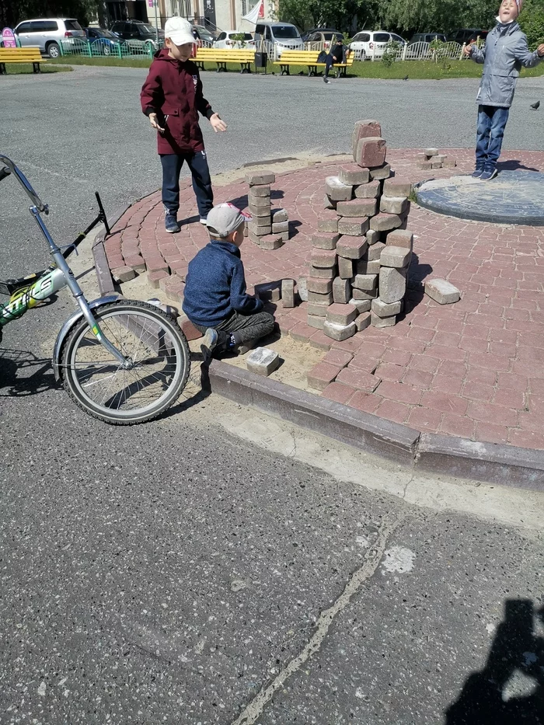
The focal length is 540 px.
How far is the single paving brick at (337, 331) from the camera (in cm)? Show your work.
Edge pixels: (323, 330), (356, 331)
True size ≈ 25.5 cm
Size in pixels = √((356 - 323)² + (331 - 330)²) = 33 px
Depth = focal length · true size / size in pixels = 540 · 25.5 / 33 = 417.3 cm
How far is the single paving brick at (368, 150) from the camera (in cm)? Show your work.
Edge pixels: (355, 152), (386, 152)
True size ≈ 23.4 cm
Size in pixels = 386 - 355 = 31 px
Depth = focal length · true size / size in pixels = 540 · 23.4 / 31 = 407.6 cm
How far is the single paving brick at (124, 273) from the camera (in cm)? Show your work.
Edge pixels: (113, 278), (134, 270)
True size ≈ 22.7 cm
Size in pixels = √((134 - 113)² + (278 - 270)²) = 22 px
Depth = focal length · true size / size in pixels = 540 · 22.7 / 22 = 557.2 cm
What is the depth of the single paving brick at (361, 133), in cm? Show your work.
Edge pixels: (352, 152), (380, 125)
True size ≈ 30.5 cm
Size in pixels = √((380 - 352)² + (152 - 125)²) = 39 px
Depth = focal length · true size / size in pixels = 540 · 30.5 / 39 = 422.3 cm
